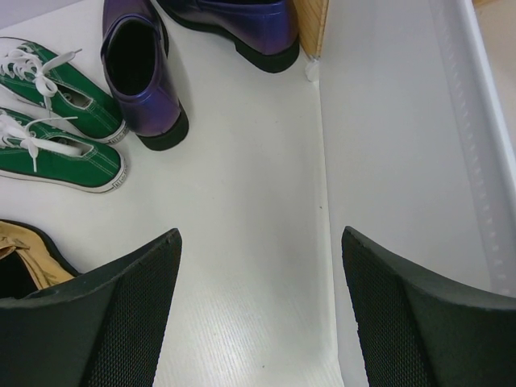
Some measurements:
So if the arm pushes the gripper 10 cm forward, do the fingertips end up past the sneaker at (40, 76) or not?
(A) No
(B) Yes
A
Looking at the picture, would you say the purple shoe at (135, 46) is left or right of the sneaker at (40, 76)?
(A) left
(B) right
B
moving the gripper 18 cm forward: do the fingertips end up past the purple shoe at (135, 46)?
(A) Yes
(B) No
B
